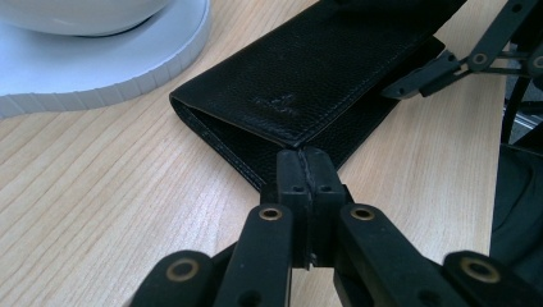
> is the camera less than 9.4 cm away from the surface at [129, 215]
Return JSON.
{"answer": false}
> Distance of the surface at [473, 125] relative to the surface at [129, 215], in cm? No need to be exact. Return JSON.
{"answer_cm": 23}
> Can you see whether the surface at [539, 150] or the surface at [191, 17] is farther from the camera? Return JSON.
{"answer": "surface at [539, 150]"}
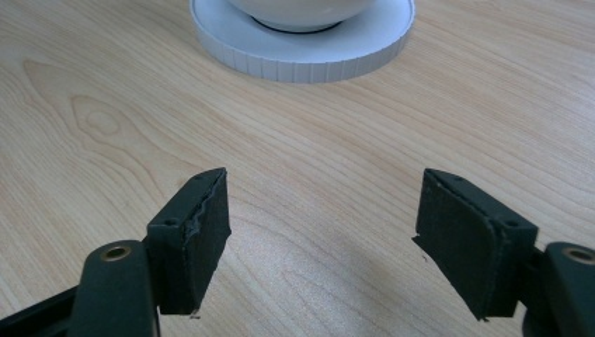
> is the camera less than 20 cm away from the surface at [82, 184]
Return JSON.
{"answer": true}
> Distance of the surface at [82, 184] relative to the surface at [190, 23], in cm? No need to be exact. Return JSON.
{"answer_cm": 15}
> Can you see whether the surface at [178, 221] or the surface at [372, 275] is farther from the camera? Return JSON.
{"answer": "surface at [372, 275]"}
